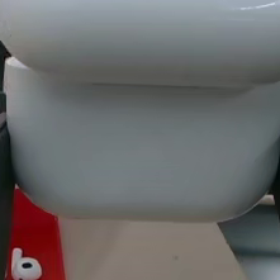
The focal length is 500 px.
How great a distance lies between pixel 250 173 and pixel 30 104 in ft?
0.13

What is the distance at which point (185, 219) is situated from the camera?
96 millimetres

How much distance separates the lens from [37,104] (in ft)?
0.28

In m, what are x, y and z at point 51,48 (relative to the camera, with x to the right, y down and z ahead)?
(-0.013, -0.013, 0.072)

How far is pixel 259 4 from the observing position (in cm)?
7.0

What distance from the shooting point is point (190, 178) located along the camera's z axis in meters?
0.09

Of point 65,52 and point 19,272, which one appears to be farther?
point 19,272

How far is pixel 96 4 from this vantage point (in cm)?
6.9

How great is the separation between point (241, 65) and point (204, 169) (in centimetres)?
2.3

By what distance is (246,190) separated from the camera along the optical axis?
9.2cm

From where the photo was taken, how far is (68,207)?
0.310 feet

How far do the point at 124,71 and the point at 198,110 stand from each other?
1.7 centimetres

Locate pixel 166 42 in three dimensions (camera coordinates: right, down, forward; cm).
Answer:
(0.4, -1.4, 7.1)

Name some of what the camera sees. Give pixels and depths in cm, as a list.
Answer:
- case (155, 103): 8.4 cm

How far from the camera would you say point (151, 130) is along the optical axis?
0.284 feet

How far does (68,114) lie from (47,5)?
0.070 ft
